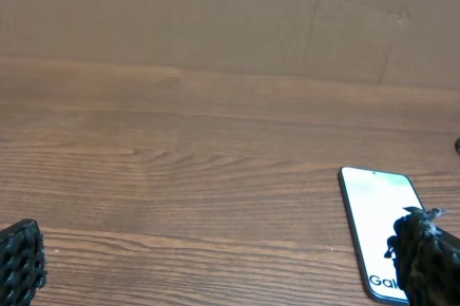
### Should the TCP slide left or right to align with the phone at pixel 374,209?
right

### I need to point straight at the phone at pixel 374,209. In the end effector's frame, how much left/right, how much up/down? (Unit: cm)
right 16.1 and down 15.7

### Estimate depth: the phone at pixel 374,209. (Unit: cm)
33.4

